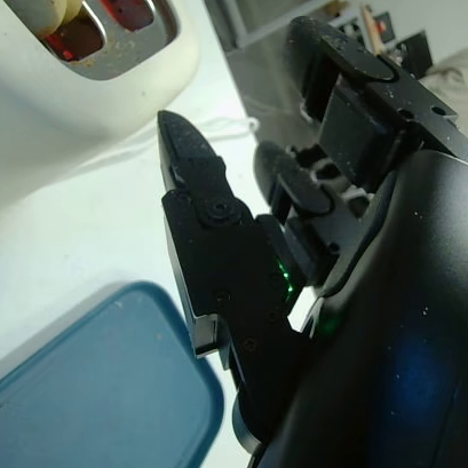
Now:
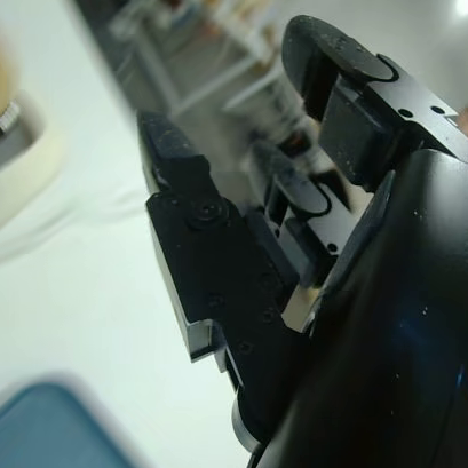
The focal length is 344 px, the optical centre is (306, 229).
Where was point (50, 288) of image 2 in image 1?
[148, 198]
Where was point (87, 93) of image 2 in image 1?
[187, 4]
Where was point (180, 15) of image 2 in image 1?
out of view
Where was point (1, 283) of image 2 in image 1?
[107, 184]
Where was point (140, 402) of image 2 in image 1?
hidden
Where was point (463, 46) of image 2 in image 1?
out of view
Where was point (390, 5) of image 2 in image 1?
out of view
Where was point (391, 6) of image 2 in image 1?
out of view
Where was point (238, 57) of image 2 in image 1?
out of view
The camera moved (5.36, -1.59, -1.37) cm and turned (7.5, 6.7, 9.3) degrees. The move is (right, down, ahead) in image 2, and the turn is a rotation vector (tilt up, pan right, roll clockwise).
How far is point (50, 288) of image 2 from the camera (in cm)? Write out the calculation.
Match in image 1: (148, 198)
Lens distortion: small
Corrected for the turn = (148, 198) rotated by (-7.5, -6.7, -9.3) degrees = (97, 274)
Disparity in x = 97 − 50 = 47 px
Pixels from centre = 97 − 306 = -209 px
Depth = (focal length × move right − pixels from centre × move ahead) / disparity = (344 × 5.36 − (-209) × (-1.37)) / 47 = (1843.84 − 286.33) / 47 = 1557.51 / 47 = 33.1 cm
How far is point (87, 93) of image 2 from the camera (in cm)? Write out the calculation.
Match in image 1: (187, 4)
Lens distortion: small
Corrected for the turn = (187, 4) rotated by (-7.5, -6.7, -9.3) degrees = (119, 78)
Disparity in x = 119 − 87 = 32 px
Pixels from centre = 119 − 306 = -187 px
Depth = (focal length × move right − pixels from centre × move ahead) / disparity = (344 × 5.36 − (-187) × (-1.37)) / 32 = (1843.84 − 256.19) / 32 = 1587.65 / 32 = 49.6 cm
